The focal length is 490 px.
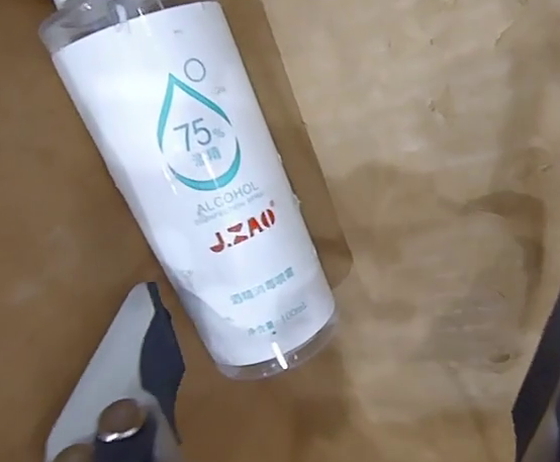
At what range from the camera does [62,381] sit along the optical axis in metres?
0.123

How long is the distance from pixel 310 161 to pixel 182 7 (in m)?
0.052

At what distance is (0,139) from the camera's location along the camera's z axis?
0.392 feet

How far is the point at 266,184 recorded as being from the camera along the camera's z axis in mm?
132

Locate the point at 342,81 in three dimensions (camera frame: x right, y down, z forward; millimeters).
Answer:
(16, -38, 131)

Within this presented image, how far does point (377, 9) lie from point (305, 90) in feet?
0.096

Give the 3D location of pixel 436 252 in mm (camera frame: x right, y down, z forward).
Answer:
(45, 8, 140)

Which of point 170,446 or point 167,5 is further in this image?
point 167,5

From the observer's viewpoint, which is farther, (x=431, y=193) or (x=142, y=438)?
(x=431, y=193)

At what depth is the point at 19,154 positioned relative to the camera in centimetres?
12.2

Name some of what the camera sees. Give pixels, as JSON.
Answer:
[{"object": "clear spray bottle", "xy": [187, 143]}]

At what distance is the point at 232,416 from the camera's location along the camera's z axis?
0.169 metres

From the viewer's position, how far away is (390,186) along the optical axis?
0.138 meters

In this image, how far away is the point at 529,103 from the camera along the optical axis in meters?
0.111

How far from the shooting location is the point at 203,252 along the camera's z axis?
0.432ft

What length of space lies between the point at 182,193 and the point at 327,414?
0.368 ft

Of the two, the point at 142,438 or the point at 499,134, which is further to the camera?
the point at 499,134

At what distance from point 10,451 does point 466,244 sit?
0.387ft
